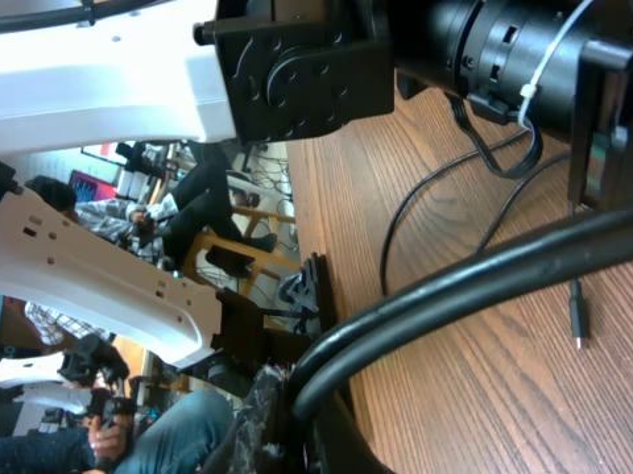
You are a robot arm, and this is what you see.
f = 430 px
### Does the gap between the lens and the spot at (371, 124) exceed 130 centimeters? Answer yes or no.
no

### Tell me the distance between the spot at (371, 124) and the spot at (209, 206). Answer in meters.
It's about 1.533 meters.

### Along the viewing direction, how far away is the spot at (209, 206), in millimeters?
Around 2002 millimeters.

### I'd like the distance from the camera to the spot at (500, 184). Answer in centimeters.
The camera is 35.8 centimeters from the spot at (500, 184).

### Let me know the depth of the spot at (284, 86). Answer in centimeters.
Close to 18.0 centimeters.

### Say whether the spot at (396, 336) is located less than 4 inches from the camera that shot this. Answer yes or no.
yes

